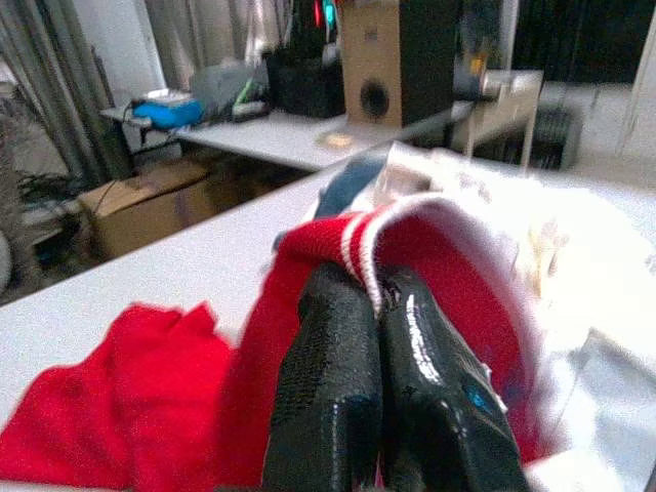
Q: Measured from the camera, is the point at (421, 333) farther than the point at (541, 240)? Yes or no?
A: No.
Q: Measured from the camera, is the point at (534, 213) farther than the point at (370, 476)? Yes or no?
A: Yes.
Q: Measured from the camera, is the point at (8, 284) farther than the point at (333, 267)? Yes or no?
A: Yes.
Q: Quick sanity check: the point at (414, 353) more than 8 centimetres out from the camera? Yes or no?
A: No.
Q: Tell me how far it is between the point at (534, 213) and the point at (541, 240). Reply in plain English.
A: 3.9 centimetres
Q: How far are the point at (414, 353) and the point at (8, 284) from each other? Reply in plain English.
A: Straight line: 143.0 centimetres.
